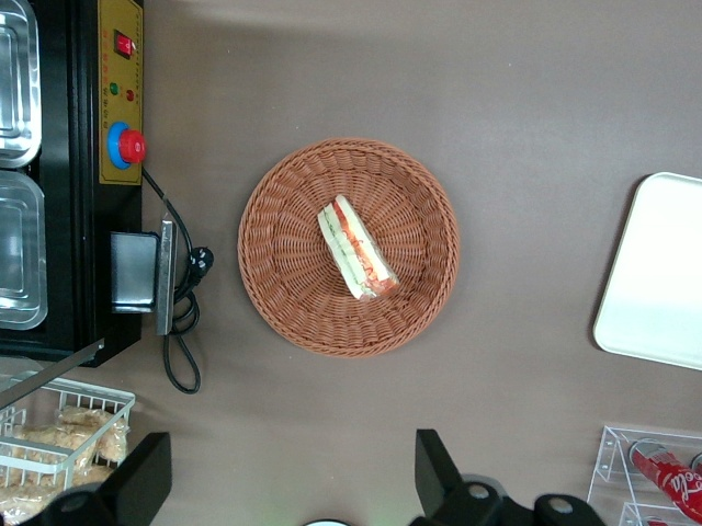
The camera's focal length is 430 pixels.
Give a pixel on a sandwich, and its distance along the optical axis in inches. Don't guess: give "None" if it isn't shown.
357,250, 20.3 in
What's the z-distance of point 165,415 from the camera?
~26.2 in
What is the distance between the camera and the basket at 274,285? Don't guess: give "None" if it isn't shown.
~23.6 in
